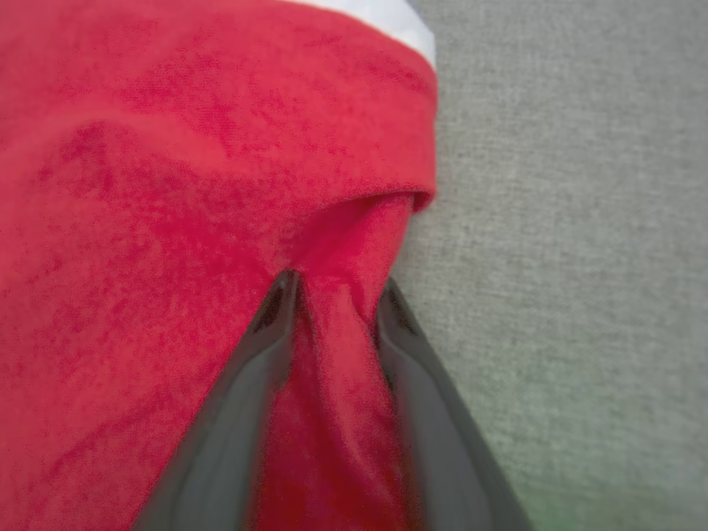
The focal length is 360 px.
[request] Give a pixel on a red garment, and its distance along the optical axis in centimeters. (Use not visible if it's out of view.)
[reply] (89, 221), 10.6 cm
